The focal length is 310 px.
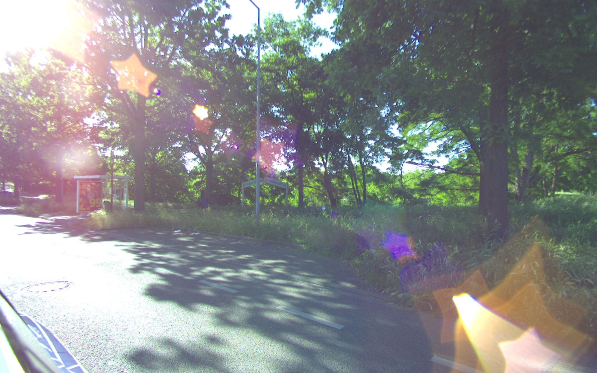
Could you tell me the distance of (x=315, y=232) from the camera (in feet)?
27.6

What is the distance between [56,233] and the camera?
11.7m

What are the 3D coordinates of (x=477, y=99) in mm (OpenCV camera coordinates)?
(3657, -1667, 6167)

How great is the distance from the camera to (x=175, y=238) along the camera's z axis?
10.3 metres

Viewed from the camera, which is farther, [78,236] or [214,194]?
[214,194]

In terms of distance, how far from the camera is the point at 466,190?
2379cm

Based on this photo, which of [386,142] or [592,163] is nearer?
[386,142]

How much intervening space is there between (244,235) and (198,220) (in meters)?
3.29

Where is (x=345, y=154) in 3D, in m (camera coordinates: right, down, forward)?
(2.58, -1.49, 15.61)

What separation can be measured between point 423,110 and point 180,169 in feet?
99.9

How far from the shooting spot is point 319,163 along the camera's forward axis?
24.2 m

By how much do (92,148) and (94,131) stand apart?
3.27 meters

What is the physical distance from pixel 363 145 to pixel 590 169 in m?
45.0

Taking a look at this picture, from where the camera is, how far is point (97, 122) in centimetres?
2618

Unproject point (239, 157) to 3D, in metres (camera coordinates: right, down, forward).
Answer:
(-3.24, -1.64, 18.58)

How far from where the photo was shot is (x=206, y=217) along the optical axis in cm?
1270

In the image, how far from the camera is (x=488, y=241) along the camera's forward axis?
5327 mm

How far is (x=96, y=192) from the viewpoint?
19061 millimetres

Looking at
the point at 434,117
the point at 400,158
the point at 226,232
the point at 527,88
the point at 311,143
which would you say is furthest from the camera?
the point at 434,117

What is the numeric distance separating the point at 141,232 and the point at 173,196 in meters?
20.9

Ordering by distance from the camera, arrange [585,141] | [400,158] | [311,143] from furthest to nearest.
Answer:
[585,141] > [400,158] > [311,143]

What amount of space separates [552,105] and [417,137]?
19435mm

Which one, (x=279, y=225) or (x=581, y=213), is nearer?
(x=279, y=225)
